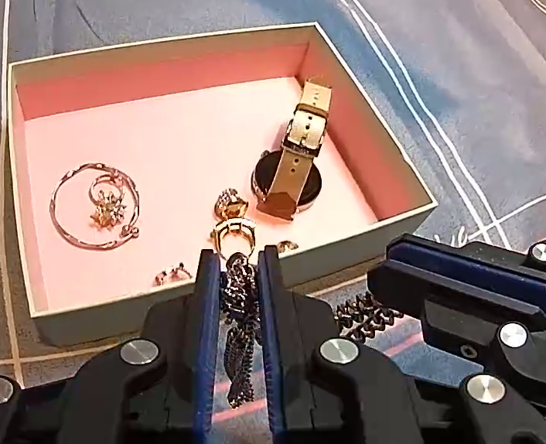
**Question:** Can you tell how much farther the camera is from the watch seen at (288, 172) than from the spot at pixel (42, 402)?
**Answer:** Around 6.7 in deeper.

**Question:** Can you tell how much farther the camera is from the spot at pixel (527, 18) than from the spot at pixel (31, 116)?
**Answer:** Around 8.1 in deeper.

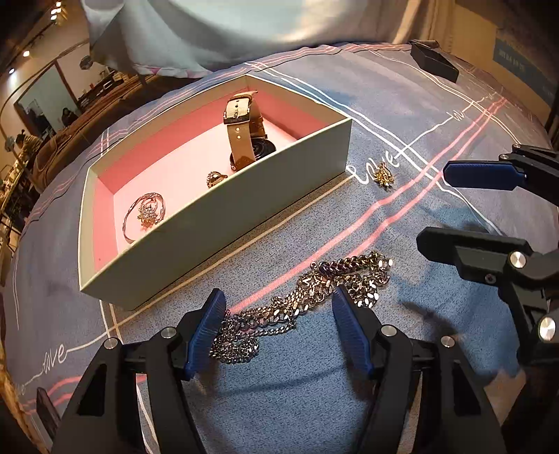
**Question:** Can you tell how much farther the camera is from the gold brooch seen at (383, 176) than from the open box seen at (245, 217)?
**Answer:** Around 1.0 in deeper.

